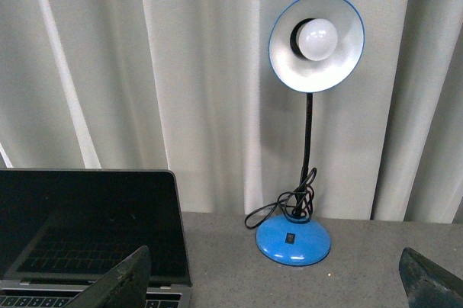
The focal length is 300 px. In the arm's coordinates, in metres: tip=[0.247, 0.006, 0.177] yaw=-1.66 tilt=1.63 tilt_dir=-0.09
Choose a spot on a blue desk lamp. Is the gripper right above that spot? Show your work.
Blue desk lamp: at (316, 45)
Going straight down, the gripper lands: below the picture
Error right in the picture ≈ 0.080 m
Error up in the picture ≈ 0.330 m
Picture right, in the arm's axes = (cos(yaw), sin(yaw)) = (cos(-1.66), sin(-1.66)) = (-0.089, -0.996)
Picture up, in the arm's axes = (-sin(yaw), cos(yaw)) = (0.996, -0.089)
Move = error right × picture right + error up × picture up = 0.080 × (-0.089, -0.996) + 0.330 × (0.996, -0.089) = (0.322, -0.109) m
New position = tip + move = (0.247, 0.006) + (0.322, -0.109) = (0.569, -0.103) m
Length of the move = √(0.322² + (-0.109)²) = 0.340 m
Lined up (within 0.02 m)? 0.340 ≥ 0.02, so no
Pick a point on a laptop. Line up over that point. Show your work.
Laptop: at (70, 247)
Going straight down, the gripper lands: below the picture
Error right in the picture ≈ -0.258 m
Error up in the picture ≈ 0.262 m
Picture right, in the arm's axes = (cos(yaw), sin(yaw)) = (cos(-1.66), sin(-1.66)) = (-0.089, -0.996)
Picture up, in the arm's axes = (-sin(yaw), cos(yaw)) = (0.996, -0.089)
Move = error right × picture right + error up × picture up = -0.258 × (-0.089, -0.996) + 0.262 × (0.996, -0.089) = (0.284, 0.234) m
New position = tip + move = (0.247, 0.006) + (0.284, 0.234) = (0.531, 0.240) m
Length of the move = √(0.284² + 0.234²) = 0.368 m
Lined up before the move (within 0.02 m)? 0.368 ≥ 0.02, so no
